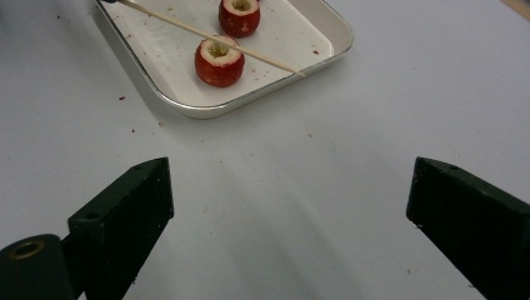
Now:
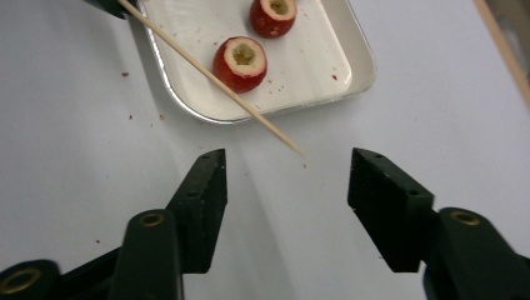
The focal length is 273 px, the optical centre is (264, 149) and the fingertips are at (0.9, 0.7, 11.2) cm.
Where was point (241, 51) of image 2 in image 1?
[217, 49]
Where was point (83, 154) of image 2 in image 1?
[98, 171]
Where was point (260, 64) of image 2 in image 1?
[236, 52]
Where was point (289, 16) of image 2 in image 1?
[253, 10]
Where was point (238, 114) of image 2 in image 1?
[226, 99]
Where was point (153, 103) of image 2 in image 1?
[150, 114]
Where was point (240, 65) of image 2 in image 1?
[217, 58]
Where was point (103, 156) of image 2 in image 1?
[116, 168]
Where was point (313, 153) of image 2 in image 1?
[315, 122]
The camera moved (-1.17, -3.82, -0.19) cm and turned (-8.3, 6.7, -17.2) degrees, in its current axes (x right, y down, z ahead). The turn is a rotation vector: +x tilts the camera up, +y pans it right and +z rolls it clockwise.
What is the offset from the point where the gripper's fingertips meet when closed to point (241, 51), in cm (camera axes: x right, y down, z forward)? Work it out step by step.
Same point in image 1: (217, 49)
Lens distortion: small
Without the rotation = (217, 49) rotated by (8.3, -6.7, 17.2) degrees = (221, -17)
Shift in y = -17 − 51 = -68 px
Pixels from centre = -17 − 149 = -166 px
Depth = (focal length × move down − pixels from centre × move ahead) / shift = (273 × (-3.82) − (-166) × (-0.19)) / (-68) = (-1042.86 − 31.54) / (-68) = -1074.4 / (-68) = 15.8 cm
Right of the camera = (x − centre x) × depth / focal length = (241 − 264) × 15.8 / 273 = -1.3 cm
Down from the camera = (y − centre y) × depth / focal length = (51 − 149) × 15.8 / 273 = -5.7 cm
From the fingertips = (right, down, depth) − fingertips = (-1.3, -5.7, 15.8) − (0.9, 0.7, 11.2) = (-2.2, -6.4, 4.6) cm
Between the fingers? no
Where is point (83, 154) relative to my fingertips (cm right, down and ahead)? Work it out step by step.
Same point in image 1: (98, 171)
Lens distortion: small
Without the rotation = (98, 171) rotated by (8.3, -6.7, 17.2) degrees = (56, 72)
Shift in y = 72 − 154 = -82 px
Pixels from centre = 72 − 149 = -77 px
Depth = (focal length × move down − pixels from centre × move ahead) / shift = (273 × (-3.82) − (-77) × (-0.19)) / (-82) = (-1042.86 − 14.63) / (-82) = -1057.49 / (-82) = 12.9 cm
Right of the camera = (x − centre x) × depth / focal length = (83 − 264) × 12.9 / 273 = -8.6 cm
Down from the camera = (y − centre y) × depth / focal length = (154 − 149) × 12.9 / 273 = 0.2 cm
From the fingertips = (right, down, depth) − fingertips = (-8.6, 0.2, 12.9) − (0.9, 0.7, 11.2) = (-9.5, -0.5, 1.7) cm
Between the fingers? no
